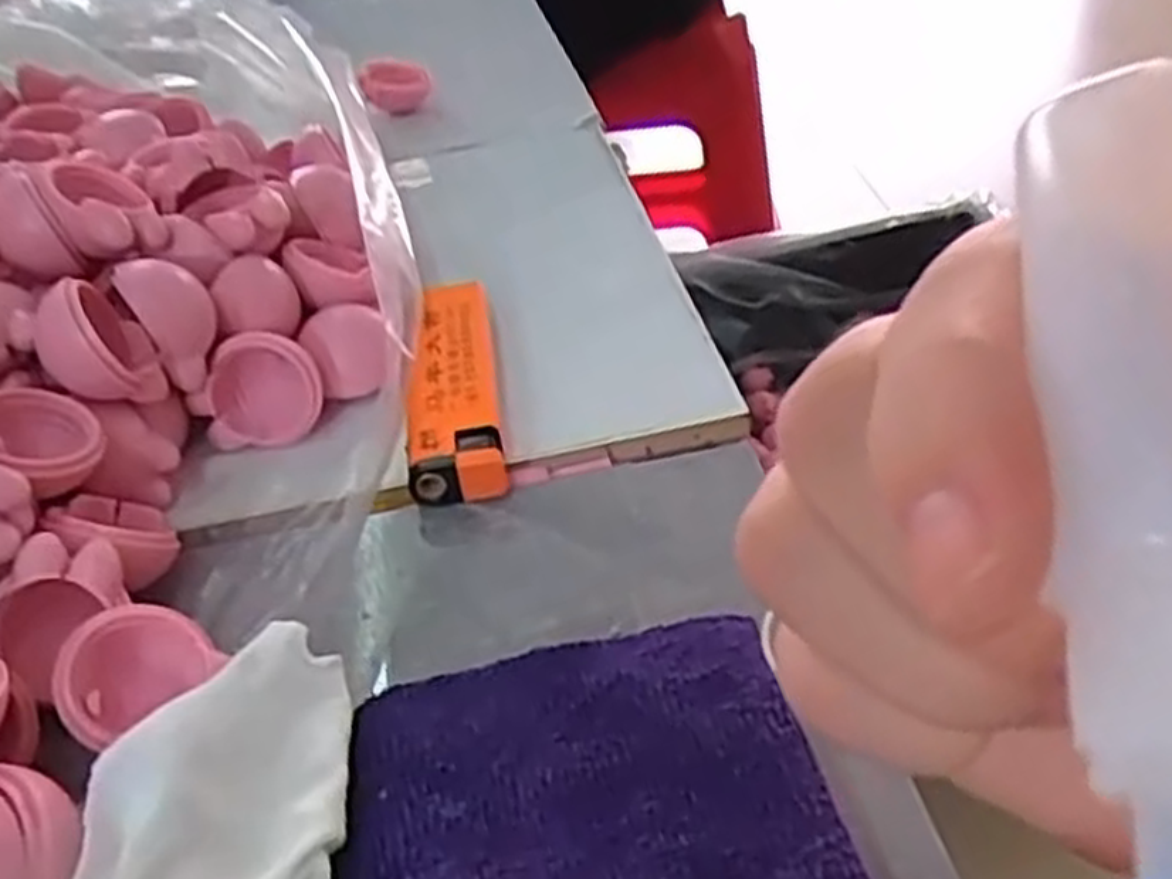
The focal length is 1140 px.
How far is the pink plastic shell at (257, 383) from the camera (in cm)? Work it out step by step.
Opposite edges: (267, 331), (267, 448)
Actual size: about 3.0 cm
Apparent size = 448 - 331 = 117 px
Distance from the camera = focal length * actual size / apparent size = 1140 * 3.0 / 117 = 29.2 cm
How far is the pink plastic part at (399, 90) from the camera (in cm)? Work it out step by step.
Opposite edges: (358, 82), (432, 82)
Actual size: about 3.0 cm
Apparent size = 432 - 358 = 74 px
Distance from the camera = focal length * actual size / apparent size = 1140 * 3.0 / 74 = 46.2 cm
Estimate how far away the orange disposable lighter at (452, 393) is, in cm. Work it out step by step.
Opposite edges: (437, 286), (462, 502)
Actual size: about 5.7 cm
Apparent size = sqrt((462 - 437)^2 + (502 - 286)^2) = 217 px
Distance from the camera = focal length * actual size / apparent size = 1140 * 5.7 / 217 = 29.9 cm
